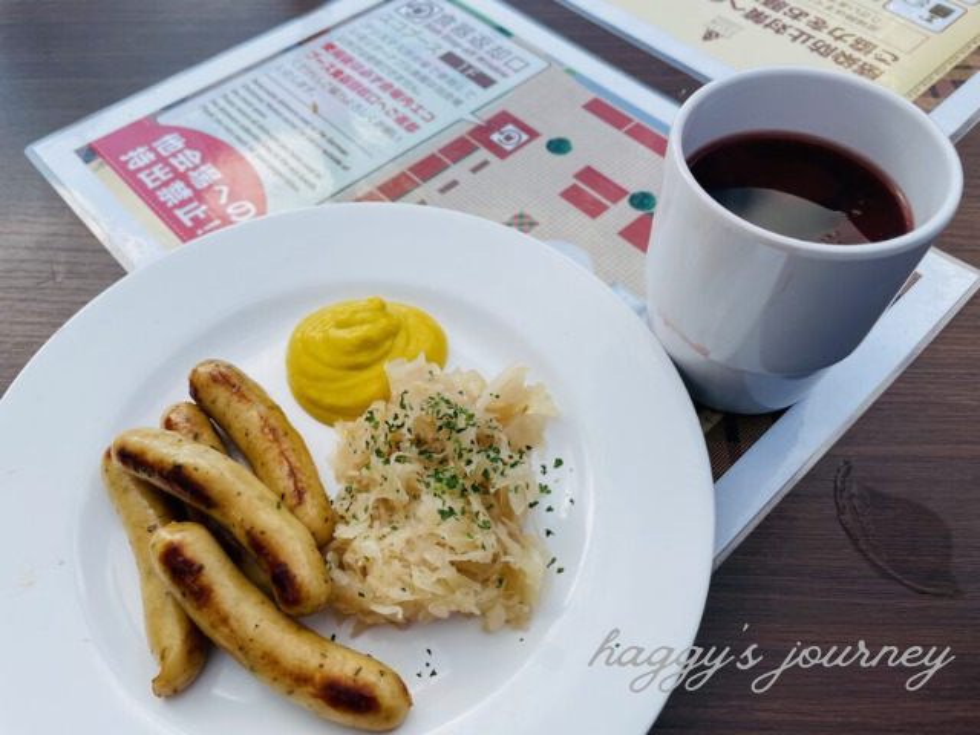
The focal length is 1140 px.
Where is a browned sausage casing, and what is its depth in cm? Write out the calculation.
Position in the image: (274, 636)
Endpoints: (152, 544), (397, 725)
Apparent span = sqrt((397 - 152)^2 + (725 - 544)^2) = 305 px
Real span: about 8.8 cm
Depth = focal length * real span / apparent span = 1140 * 8.8 / 305 = 32.9 cm
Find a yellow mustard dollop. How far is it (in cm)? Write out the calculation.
Position in the image: (356, 354)
Endpoints: (290, 386), (431, 317)
Apparent span = sqrt((431 - 290)^2 + (386 - 317)^2) = 157 px
Real span: about 5.5 cm
Depth = focal length * real span / apparent span = 1140 * 5.5 / 157 = 39.9 cm
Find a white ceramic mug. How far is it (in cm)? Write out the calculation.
Position in the image: (766, 276)
Endpoints: (692, 395), (876, 86)
Apparent span = sqrt((876 - 692)^2 + (395 - 86)^2) = 360 px
Real span: about 10.9 cm
Depth = focal length * real span / apparent span = 1140 * 10.9 / 360 = 34.5 cm
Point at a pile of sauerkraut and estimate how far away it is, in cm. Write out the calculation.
Position in the image: (440, 499)
Endpoints: (415, 619), (467, 371)
Apparent span = sqrt((467 - 415)^2 + (619 - 371)^2) = 253 px
Real span: about 8.1 cm
Depth = focal length * real span / apparent span = 1140 * 8.1 / 253 = 36.5 cm
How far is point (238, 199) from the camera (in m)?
0.470
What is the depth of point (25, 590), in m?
0.343
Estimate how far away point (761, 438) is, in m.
0.389
